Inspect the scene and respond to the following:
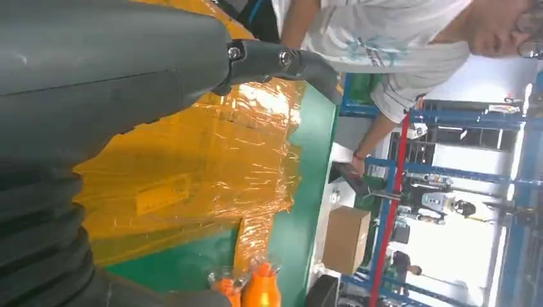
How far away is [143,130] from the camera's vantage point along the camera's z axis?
289mm

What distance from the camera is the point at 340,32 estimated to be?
697 millimetres

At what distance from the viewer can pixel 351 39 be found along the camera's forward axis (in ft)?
2.310

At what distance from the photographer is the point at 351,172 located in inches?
37.77

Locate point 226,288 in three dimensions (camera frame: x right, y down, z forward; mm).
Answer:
(-86, 234, 478)

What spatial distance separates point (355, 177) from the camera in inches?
37.97

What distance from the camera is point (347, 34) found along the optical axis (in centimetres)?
69.3

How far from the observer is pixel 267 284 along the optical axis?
54.2 centimetres

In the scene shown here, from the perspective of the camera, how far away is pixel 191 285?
1.355 feet

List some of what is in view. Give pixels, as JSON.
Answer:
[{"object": "sheet", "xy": [193, 173]}]
